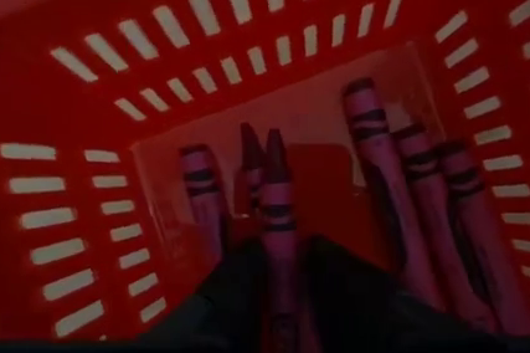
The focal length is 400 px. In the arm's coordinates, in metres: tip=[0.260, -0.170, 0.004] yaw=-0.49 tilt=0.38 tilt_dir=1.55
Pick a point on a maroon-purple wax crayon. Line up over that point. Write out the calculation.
Maroon-purple wax crayon: at (281, 209)
Going straight down, the gripper lands at: (289, 252)
Offset right in the image: about 0.000 m
Offset up in the image: about 0.013 m
Image right, in the arm's axes = (cos(yaw), sin(yaw)) = (cos(-0.49), sin(-0.49)) = (0.882, -0.471)
Image up, in the arm's axes = (-sin(yaw), cos(yaw)) = (0.471, 0.882)
Move = offset right * image right + offset up * image up = 0.000 * (0.882, -0.471) + 0.013 * (0.471, 0.882) = (0.006, 0.011) m
New position = tip + move = (0.260, -0.170) + (0.006, 0.011) = (0.266, -0.159) m
Distance to move = sqrt(0.006^2 + 0.011^2) = 0.013 m
Lined up to begin with (within 0.02 m)? 0.013 < 0.02, so yes
